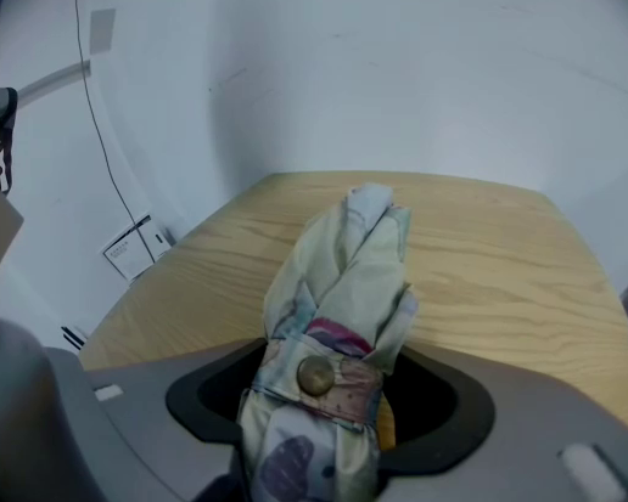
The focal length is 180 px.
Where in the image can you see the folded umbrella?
(336, 285)

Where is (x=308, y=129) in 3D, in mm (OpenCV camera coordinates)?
(-13, -247, 335)

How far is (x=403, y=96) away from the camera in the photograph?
0.23m

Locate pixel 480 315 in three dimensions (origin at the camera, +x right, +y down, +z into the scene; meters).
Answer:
(0.126, 0.049, 0.106)

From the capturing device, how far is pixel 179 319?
0.16 meters

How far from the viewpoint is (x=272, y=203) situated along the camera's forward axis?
0.996ft

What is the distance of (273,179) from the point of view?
15.91 inches

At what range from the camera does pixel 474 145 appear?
0.22 metres

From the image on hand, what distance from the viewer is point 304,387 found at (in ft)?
0.18

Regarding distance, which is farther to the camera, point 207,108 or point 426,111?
point 207,108

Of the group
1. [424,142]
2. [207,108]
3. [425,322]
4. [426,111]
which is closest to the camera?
[425,322]

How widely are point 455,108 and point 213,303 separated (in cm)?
42.6

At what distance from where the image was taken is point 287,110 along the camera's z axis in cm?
32.2

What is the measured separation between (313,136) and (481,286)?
1.224 ft

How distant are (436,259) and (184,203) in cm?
91.9

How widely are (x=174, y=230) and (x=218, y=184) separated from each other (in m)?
0.63

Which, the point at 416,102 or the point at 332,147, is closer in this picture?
the point at 416,102

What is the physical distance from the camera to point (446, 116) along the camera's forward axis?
0.709 ft
